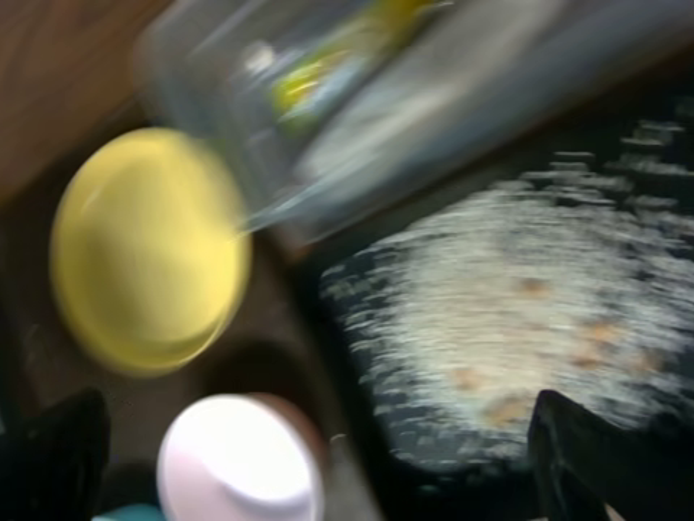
- For this image, determine the depth of pixel <71, 430>.
- Approx. 3.1 inches
- Find the distance between pixel <616, 319> and the camera.
- Approx. 10.9 inches
- What's the z-distance of pixel <311, 297> from the camera?
- Approx. 13.1 inches
- Checking: how far is pixel <311, 297> from pixel <670, 146>?
- Approx. 9.0 inches
